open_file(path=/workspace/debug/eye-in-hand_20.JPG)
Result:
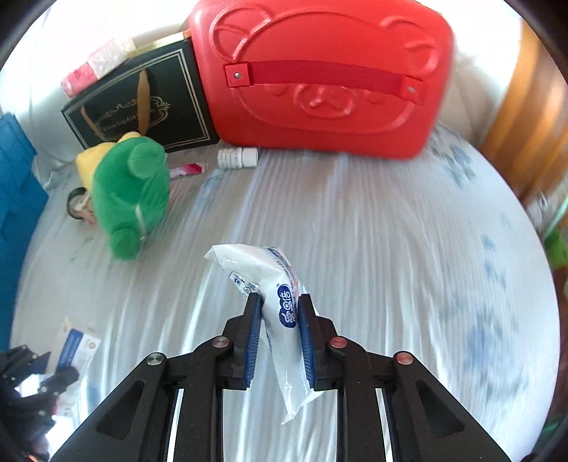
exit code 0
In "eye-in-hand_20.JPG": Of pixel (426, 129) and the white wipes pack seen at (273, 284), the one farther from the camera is pixel (426, 129).
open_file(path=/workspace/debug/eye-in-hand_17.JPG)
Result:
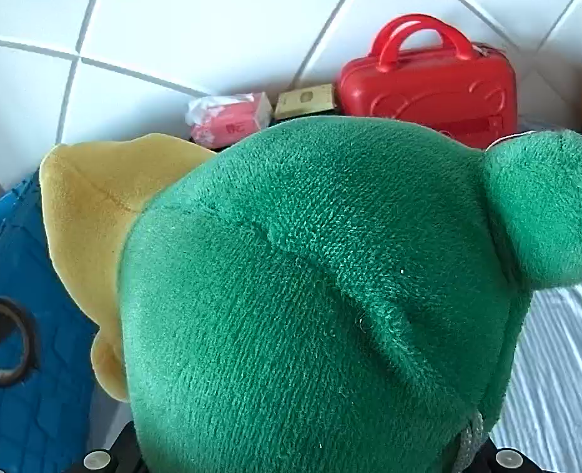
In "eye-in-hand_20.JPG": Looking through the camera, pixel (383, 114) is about 193 mm away.
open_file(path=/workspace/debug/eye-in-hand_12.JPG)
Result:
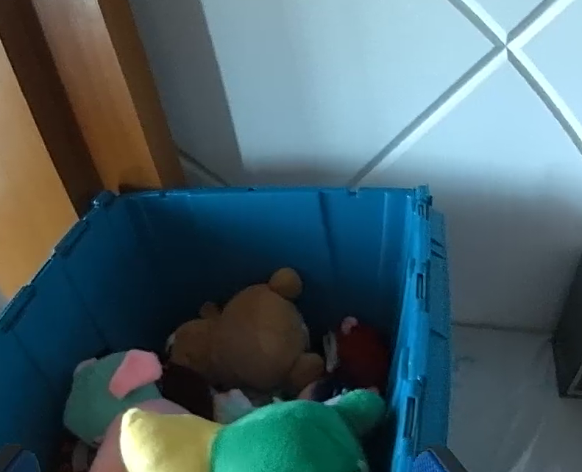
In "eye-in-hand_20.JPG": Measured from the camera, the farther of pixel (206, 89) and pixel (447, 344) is pixel (206, 89).
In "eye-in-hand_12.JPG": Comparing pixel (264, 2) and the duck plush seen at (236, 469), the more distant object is pixel (264, 2).
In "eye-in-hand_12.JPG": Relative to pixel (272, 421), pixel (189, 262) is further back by 310 mm.
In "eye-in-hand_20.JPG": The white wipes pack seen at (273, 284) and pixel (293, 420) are 128 mm apart.
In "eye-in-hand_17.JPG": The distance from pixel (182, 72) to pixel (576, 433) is 831 mm.
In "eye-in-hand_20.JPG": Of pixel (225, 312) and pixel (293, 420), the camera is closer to pixel (293, 420).
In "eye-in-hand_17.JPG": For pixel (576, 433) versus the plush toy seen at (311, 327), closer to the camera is the plush toy seen at (311, 327).
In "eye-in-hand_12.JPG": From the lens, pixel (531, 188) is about 541 mm away.
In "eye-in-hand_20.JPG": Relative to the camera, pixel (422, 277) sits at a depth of 187 mm.
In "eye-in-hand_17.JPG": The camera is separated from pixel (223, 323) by 65 mm.
